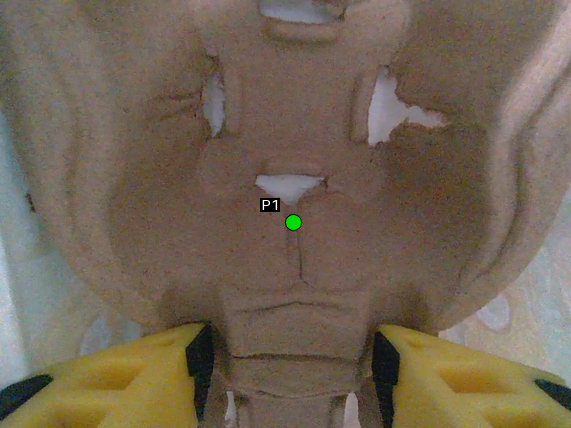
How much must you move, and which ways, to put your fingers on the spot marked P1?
Right by 1mm / up by 25mm / forward by 20mm
